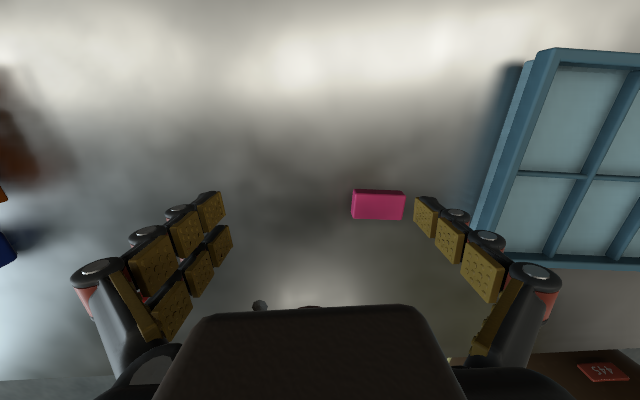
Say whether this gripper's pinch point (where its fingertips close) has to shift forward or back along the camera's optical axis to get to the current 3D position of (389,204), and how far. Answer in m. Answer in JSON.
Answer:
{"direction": "forward", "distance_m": 0.032}

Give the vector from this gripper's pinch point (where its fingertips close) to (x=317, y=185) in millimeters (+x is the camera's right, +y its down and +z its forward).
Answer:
(-2, -23, 40)

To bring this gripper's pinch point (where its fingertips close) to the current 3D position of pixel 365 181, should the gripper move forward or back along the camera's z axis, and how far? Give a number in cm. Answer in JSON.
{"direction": "forward", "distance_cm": 3.9}

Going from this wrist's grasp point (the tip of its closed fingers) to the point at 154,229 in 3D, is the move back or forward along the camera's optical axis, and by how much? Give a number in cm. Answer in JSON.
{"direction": "back", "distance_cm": 6.0}

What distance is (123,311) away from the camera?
0.216 ft

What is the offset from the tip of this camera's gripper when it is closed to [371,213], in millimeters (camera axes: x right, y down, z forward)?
(44, 2, 35)

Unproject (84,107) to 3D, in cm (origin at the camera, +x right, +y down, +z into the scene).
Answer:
(-18.2, -7.2, 18.3)

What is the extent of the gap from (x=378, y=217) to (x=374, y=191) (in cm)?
2.3

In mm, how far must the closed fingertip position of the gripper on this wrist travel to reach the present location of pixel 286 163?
59

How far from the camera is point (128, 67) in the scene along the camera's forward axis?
0.567 ft

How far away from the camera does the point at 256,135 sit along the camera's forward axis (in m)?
0.192

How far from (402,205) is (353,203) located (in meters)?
0.042

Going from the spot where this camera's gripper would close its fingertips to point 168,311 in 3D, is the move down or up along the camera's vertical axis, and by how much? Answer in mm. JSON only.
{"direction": "down", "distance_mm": 40}

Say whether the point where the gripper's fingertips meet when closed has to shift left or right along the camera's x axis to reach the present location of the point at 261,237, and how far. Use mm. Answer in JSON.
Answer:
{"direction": "left", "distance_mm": 57}

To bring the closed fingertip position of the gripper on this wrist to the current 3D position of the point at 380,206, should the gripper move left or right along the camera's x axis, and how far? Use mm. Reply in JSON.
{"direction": "right", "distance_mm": 52}

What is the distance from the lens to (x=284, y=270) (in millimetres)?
243

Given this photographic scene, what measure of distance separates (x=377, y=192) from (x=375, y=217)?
2.2cm

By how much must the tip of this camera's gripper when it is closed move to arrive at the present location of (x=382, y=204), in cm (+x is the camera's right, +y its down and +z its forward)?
(5.3, -0.6, 3.2)

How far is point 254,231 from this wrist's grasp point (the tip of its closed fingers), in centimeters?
8.7

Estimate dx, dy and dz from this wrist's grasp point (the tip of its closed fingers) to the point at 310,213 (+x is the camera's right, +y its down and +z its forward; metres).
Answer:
(-0.009, 0.003, 0.050)
